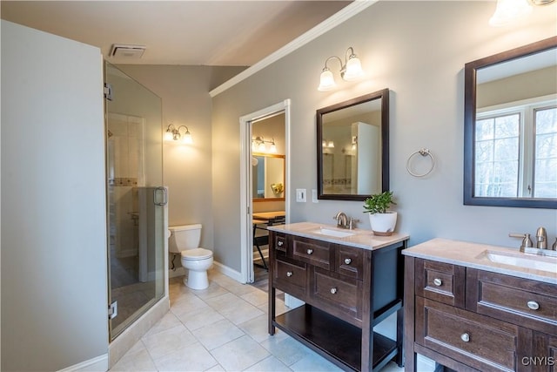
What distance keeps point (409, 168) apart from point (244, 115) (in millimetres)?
2090

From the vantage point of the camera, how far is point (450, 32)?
1601 mm

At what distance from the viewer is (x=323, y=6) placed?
2588 millimetres

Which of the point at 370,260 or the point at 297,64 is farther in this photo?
the point at 297,64

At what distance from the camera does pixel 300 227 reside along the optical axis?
7.05 feet

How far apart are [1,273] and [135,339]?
3.43 ft

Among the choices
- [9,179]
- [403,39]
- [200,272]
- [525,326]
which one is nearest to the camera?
[525,326]

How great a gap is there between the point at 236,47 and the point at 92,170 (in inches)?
90.8

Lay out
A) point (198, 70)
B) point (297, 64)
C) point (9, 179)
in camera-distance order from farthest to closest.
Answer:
point (198, 70), point (297, 64), point (9, 179)

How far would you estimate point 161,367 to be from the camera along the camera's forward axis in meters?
1.80

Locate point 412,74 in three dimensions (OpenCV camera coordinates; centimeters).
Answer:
(90, -74, 178)

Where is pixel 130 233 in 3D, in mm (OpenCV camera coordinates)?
(-1347, 427, 2416)

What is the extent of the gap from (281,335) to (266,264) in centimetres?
188

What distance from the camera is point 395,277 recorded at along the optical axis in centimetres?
173

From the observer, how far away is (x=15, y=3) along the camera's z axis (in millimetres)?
1972

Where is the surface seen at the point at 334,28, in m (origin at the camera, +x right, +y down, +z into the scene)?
(0.47, -1.32, 2.22)

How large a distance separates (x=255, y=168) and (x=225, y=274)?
1.74 m

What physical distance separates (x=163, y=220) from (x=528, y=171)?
9.27ft

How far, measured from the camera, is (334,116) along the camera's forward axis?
2.25 meters

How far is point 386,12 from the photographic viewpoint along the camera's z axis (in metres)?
1.89

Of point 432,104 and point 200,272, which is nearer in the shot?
point 432,104

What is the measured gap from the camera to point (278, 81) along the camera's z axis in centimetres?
279

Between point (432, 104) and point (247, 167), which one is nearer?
point (432, 104)
